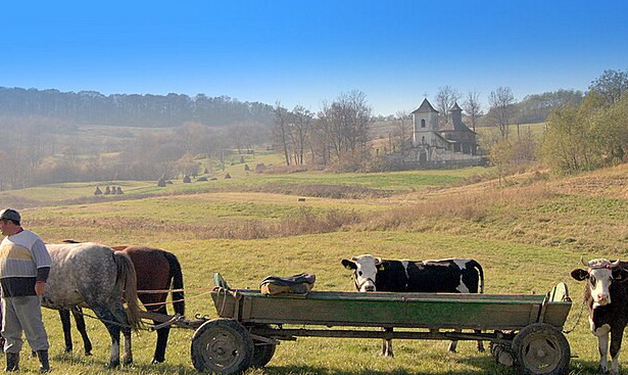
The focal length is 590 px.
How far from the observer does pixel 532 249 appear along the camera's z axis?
25.8 meters

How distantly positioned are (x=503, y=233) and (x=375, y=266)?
21222mm

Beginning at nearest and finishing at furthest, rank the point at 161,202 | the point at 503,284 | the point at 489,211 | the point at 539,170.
the point at 503,284
the point at 489,211
the point at 161,202
the point at 539,170

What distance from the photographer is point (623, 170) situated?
4585cm

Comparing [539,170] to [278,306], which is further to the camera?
[539,170]

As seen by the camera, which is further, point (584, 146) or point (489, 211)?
point (584, 146)

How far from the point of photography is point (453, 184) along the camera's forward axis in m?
65.6

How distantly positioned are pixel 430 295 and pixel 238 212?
126ft

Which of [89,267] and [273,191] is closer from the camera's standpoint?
[89,267]

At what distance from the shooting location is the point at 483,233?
29.9 metres

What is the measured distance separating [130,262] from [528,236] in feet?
77.6

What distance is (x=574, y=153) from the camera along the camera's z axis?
5918cm

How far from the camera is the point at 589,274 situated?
8.19m

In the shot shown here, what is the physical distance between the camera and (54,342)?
1087 centimetres

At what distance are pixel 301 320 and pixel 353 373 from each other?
1209mm

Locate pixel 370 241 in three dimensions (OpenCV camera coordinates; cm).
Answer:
(254, 245, 2660)

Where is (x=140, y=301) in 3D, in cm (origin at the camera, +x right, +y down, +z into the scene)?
(-304, 201, 1056)

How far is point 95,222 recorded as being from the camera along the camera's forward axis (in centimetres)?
3872

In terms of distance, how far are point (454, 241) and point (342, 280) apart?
37.9ft

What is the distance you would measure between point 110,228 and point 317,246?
17085 millimetres

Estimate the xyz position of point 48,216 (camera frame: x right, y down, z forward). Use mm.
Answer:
(-19838, 2162, 45525)

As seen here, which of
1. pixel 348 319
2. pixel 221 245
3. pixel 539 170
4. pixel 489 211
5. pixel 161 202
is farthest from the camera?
pixel 539 170

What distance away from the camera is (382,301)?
772 centimetres
